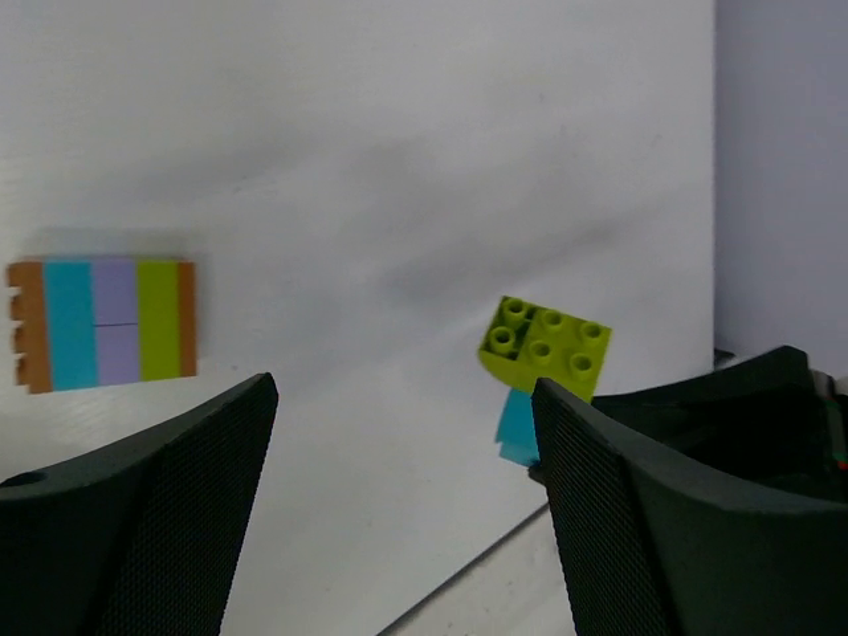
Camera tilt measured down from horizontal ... 52°
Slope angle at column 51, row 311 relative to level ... 0°
